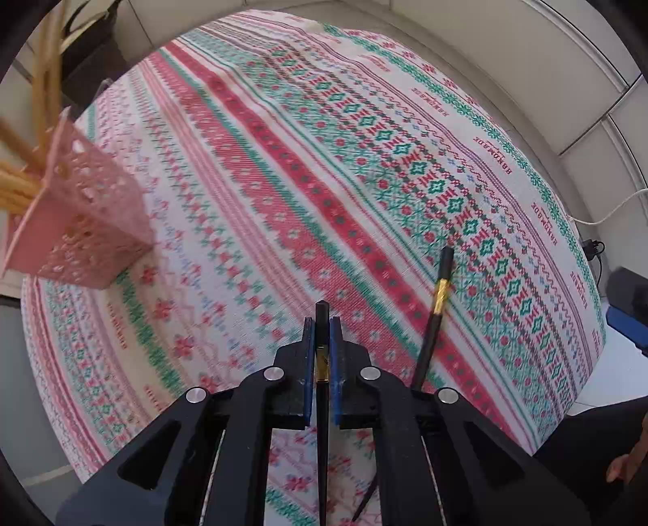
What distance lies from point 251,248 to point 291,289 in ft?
0.113

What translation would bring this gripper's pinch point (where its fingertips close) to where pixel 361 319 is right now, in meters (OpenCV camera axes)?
(0.020, -0.005, 0.002)

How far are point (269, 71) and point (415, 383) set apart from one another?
0.267 metres

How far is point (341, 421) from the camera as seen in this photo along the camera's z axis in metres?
0.062

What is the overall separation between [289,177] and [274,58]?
0.146m

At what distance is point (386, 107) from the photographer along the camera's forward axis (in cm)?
16.5

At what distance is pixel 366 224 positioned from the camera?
0.474ft

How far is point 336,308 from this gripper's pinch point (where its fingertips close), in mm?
14

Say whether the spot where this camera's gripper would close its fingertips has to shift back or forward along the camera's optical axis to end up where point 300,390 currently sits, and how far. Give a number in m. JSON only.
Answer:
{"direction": "back", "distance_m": 0.060}

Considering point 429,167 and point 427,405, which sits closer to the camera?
point 427,405

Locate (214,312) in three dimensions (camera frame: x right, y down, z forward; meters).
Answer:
(-0.064, 0.029, 0.136)

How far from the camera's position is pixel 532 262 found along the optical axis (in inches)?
5.38

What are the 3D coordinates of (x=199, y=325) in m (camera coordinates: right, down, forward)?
(-0.075, 0.037, 0.134)

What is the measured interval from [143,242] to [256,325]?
0.096 meters

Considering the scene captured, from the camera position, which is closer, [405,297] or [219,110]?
[405,297]

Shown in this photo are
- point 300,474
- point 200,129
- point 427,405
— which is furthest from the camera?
point 200,129

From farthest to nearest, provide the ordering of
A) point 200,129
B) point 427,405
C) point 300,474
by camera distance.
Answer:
point 200,129 > point 300,474 > point 427,405

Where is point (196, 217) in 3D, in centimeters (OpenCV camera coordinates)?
(-8.5, -3.1, 14.9)

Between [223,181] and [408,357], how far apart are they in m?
0.160

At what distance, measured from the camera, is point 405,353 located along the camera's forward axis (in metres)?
0.128

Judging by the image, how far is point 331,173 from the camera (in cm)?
15.1

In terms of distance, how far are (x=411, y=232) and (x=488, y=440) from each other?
12.1cm

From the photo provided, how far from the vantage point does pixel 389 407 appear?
0.060 meters

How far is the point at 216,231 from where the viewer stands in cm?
14.6

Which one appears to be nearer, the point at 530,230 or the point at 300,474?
the point at 300,474

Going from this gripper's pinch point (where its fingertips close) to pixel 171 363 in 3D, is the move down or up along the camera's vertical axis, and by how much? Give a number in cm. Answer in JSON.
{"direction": "down", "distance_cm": 2.9}

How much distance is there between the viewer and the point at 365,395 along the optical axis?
0.070 m
